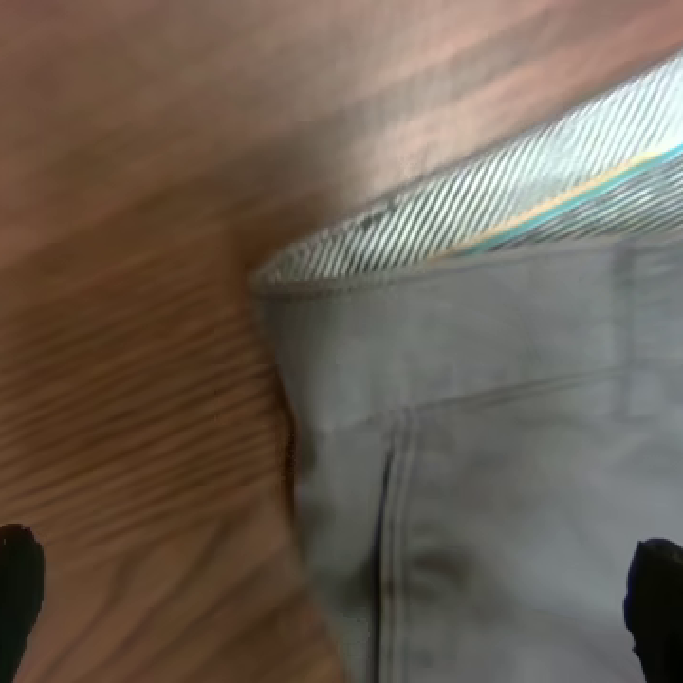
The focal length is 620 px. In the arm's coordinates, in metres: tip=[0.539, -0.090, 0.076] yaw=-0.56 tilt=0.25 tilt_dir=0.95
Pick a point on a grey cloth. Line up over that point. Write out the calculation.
Grey cloth: at (570, 399)
Spot straight below the gripper: (330, 404)
Gap right in the image ~ 0.069 m
Gap up in the image ~ 0.002 m
Image right, in the arm's axes = (cos(yaw), sin(yaw)) = (cos(-0.56), sin(-0.56)) = (0.847, -0.531)
Image up, in the arm's axes = (-sin(yaw), cos(yaw)) = (0.531, 0.847)
Move = gap right * image right + gap up * image up = 0.069 * (0.847, -0.531) + 0.002 * (0.531, 0.847) = (0.060, -0.035) m
Goal = tip + move = (0.539, -0.090) + (0.060, -0.035) = (0.599, -0.125) m
Distance to move = sqrt(0.060**2 + (-0.035)**2) = 0.069 m
Lined up before moving (within 0.02 m)? 0.069 >= 0.02, so no
